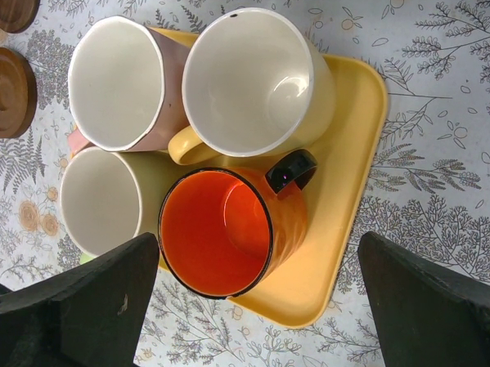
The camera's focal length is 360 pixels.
For the fingers to line up with the cream-yellow cup at (258, 81), the hand should shift 0.001 m left.
Measured against the orange cup at (234, 212) and the coaster at (5, 93), the gripper tips sit closer to the orange cup.
Relative to the jaws, the side-to-side position of the yellow tray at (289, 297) is 0.026 m right.
Counting only the direction the gripper points, the cream-yellow cup at (258, 81) is ahead of the jaw tips by 0.157 m.
Moving straight along its axis, the tool tip reaches the level of the yellow tray after 0.047 m.
